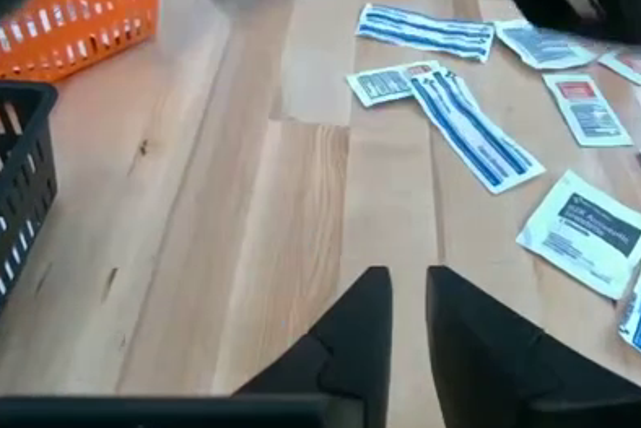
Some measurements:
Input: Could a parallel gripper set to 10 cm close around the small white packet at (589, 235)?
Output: yep
